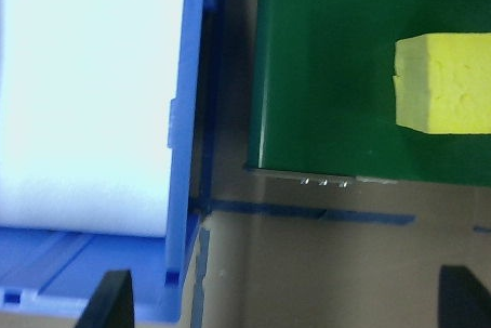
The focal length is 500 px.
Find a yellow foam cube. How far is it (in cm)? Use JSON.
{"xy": [459, 82], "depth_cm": 30.9}
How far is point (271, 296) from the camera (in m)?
0.445
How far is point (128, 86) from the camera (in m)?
0.405
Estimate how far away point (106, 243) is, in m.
0.402
